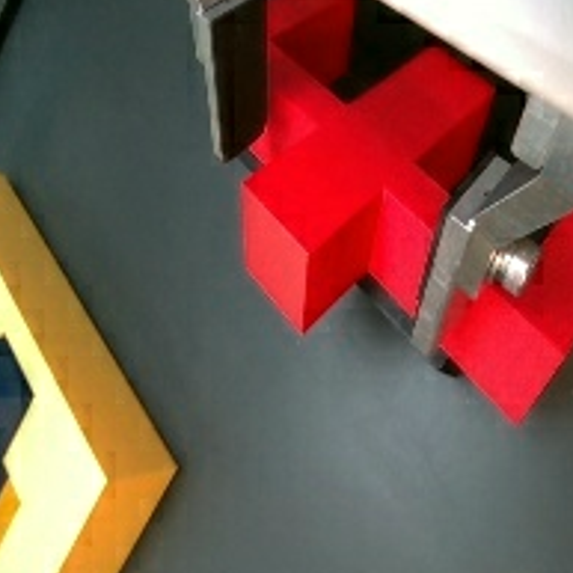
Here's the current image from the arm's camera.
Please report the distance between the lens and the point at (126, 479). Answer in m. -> 0.221m
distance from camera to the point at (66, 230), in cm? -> 32.5cm
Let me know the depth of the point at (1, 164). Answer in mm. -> 368mm
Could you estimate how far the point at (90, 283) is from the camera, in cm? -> 30.8cm
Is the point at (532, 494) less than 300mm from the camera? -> Yes
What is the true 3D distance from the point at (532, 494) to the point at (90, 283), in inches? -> 10.6in
